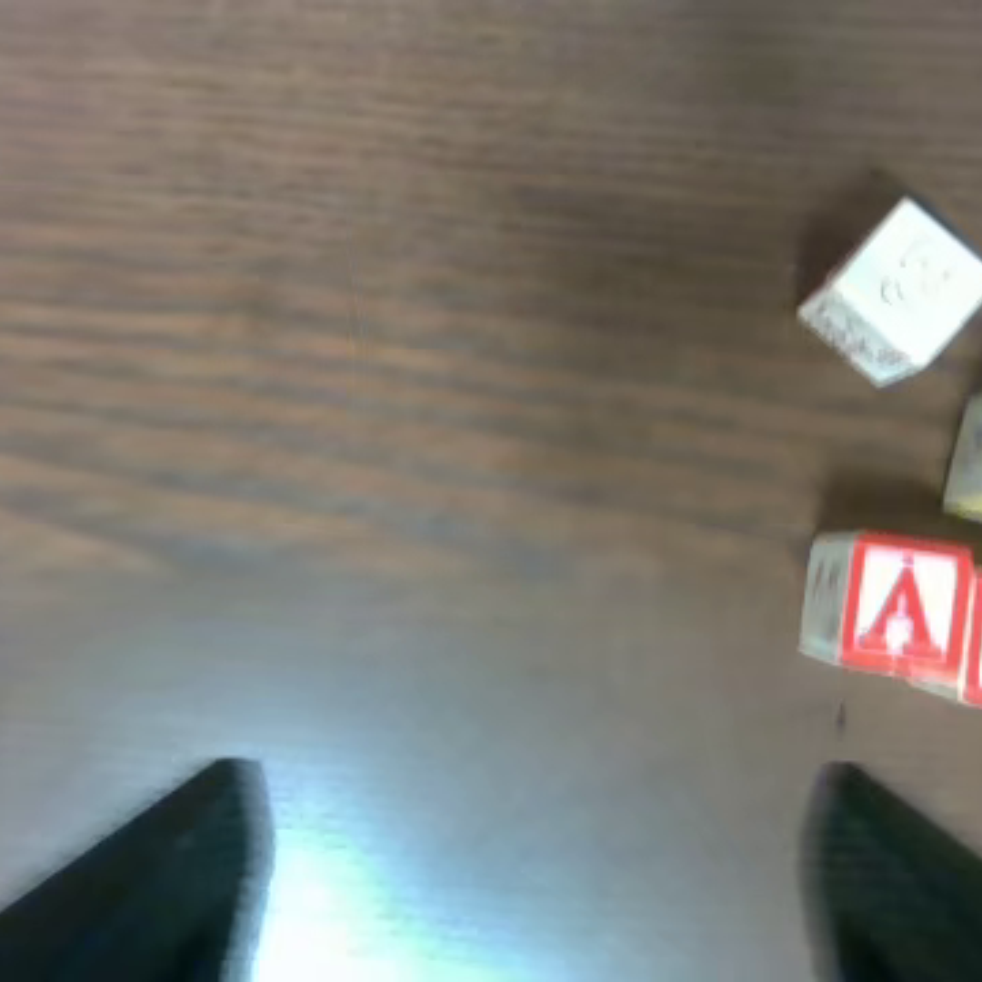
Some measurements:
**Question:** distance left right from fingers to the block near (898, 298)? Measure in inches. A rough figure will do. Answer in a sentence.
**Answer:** I need to move sideways to line up with the block near (898, 298), and the move is 4 in to the right.

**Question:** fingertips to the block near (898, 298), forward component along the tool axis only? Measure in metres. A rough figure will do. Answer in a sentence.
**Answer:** Moving straight along its axis, the tool tip reaches the level of the block near (898, 298) after 0.14 m.

